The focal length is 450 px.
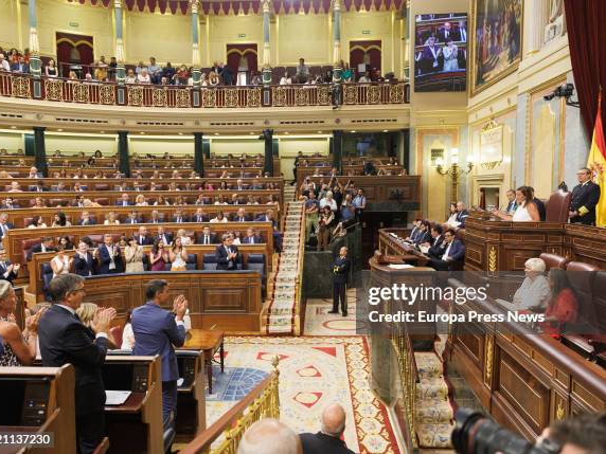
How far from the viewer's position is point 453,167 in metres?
12.9

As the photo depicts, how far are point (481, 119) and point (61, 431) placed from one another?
1221cm

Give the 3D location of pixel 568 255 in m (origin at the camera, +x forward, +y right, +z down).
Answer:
(5.04, 2.95, 0.32)

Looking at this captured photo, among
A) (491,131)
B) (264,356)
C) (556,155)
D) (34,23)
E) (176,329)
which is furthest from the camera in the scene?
(34,23)

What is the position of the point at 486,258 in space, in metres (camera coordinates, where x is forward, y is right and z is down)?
(5.26, 2.14, 0.37)

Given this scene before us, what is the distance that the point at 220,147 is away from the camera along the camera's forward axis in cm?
1807

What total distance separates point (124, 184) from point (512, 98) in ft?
31.6

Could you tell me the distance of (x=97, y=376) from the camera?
254 cm

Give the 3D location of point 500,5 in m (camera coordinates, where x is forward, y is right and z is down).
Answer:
(10.17, 4.43, -4.97)

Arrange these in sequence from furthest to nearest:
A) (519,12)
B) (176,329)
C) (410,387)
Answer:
(519,12) > (410,387) > (176,329)

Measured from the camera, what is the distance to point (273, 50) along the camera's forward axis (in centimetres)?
1803

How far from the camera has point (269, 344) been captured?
6.74 metres

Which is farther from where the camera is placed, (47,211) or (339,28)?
(339,28)

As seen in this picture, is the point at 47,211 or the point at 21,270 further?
the point at 47,211

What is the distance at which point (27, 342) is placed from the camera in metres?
2.85

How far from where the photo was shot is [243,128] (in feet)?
49.5

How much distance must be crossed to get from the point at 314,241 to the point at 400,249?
12.6ft

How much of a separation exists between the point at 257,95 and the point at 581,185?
11512 mm

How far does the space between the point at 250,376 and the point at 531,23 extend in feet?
26.2

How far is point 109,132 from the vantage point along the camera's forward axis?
1485 cm

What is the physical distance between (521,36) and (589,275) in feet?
24.3

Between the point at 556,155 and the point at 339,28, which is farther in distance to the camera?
the point at 339,28

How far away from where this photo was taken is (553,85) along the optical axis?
7.66 meters
